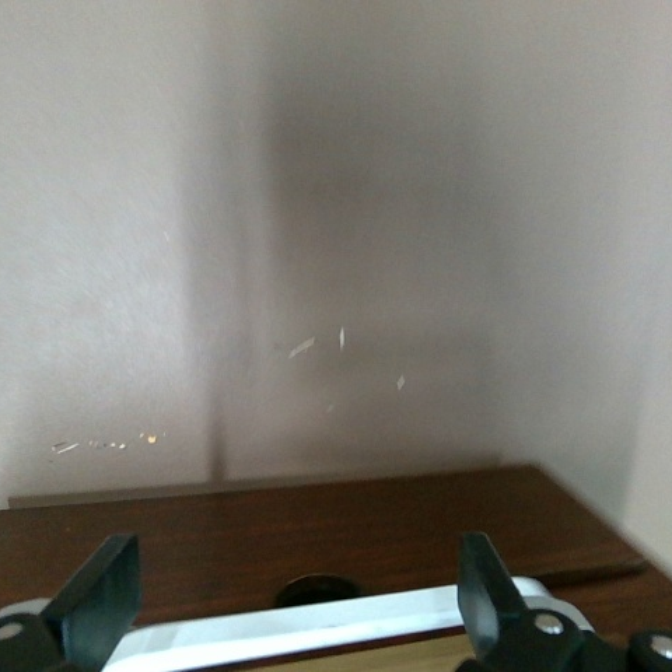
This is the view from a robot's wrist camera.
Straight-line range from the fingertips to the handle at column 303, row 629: 1.5 inches.
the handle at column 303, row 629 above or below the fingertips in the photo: Below.
